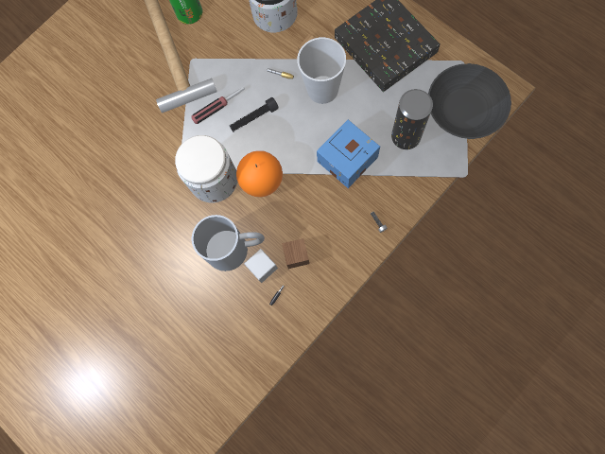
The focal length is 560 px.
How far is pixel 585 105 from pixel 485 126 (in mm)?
1007

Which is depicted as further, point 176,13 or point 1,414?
point 176,13

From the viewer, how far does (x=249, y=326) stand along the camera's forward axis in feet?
3.13

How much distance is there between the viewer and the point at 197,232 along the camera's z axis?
0.91 metres

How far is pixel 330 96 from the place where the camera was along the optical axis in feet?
3.33

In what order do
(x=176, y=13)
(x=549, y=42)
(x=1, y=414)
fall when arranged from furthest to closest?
(x=549, y=42), (x=176, y=13), (x=1, y=414)

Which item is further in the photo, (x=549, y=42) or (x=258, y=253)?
(x=549, y=42)

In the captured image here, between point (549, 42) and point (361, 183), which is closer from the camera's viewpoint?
point (361, 183)

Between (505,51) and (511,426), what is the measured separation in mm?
1177

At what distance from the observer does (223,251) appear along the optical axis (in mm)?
983

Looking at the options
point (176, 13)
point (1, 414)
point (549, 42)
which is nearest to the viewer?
point (1, 414)

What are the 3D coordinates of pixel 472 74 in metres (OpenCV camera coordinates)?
(0.307, -0.277, 1.018)

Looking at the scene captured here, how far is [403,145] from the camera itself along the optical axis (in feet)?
3.25

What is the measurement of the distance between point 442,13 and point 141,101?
1.25 meters

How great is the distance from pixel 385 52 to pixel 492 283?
912 mm

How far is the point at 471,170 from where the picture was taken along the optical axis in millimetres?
1767

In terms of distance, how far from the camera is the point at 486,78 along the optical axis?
3.323 feet

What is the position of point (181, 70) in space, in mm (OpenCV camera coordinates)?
(-227, -292, 1050)

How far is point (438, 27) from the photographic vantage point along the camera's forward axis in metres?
1.07

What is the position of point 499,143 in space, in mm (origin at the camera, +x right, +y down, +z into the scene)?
(626, -266, 1784)

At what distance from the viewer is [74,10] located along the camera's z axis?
112.5 centimetres

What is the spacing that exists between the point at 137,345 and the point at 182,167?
0.31 m

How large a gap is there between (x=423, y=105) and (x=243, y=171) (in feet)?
1.03
